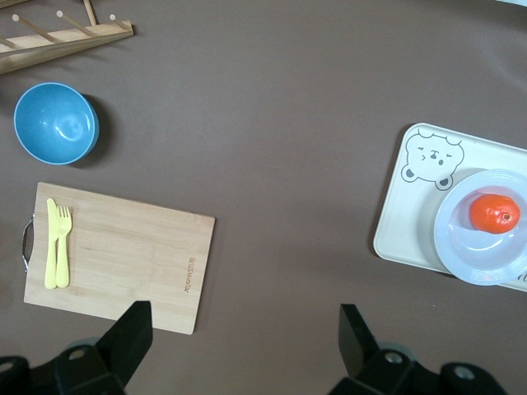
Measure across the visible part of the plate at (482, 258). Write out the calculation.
Physical size ≈ 21.9 cm
Edges: (480, 172), (480, 284)
Apparent size = 284 - 172 = 112 px
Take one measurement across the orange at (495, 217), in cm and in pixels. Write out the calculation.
Physical size ≈ 7.0 cm
Edges: (495, 194), (495, 233)
Apparent size = 233 - 194 = 39 px
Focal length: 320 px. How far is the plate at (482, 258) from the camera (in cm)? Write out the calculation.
Distance = focal length × physical size / apparent size = 320 × 21.9 / 112 = 62.6 cm
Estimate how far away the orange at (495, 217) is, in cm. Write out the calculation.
Distance = focal length × physical size / apparent size = 320 × 7.0 / 39 = 57.4 cm
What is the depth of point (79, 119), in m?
0.569
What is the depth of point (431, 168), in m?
0.604
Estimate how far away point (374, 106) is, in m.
0.590
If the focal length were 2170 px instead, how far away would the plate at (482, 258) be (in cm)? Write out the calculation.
Distance = focal length × physical size / apparent size = 2170 × 21.9 / 112 = 424.3 cm
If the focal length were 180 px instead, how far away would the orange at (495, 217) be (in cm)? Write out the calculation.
Distance = focal length × physical size / apparent size = 180 × 7.0 / 39 = 32.3 cm
